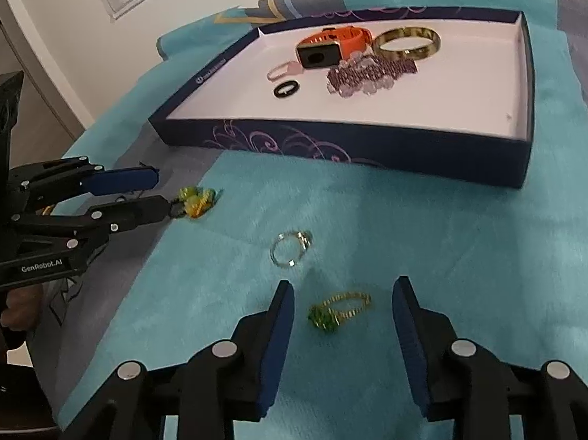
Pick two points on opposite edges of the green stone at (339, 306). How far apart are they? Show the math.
Physical span ≈ 2.4 cm
Endpoints: (313, 325), (360, 292)
Span in the image = √((360 - 313)² + (325 - 292)²) = 57 px
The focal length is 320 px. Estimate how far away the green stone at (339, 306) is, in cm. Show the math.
Distance = focal length × physical span / span in the image = 320 × 2.4 / 57 = 13.5 cm
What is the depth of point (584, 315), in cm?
9.7
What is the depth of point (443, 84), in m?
0.21
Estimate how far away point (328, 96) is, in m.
0.24
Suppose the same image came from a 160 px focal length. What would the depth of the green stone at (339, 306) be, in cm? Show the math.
Distance = focal length × physical span / span in the image = 160 × 2.4 / 57 = 6.7 cm
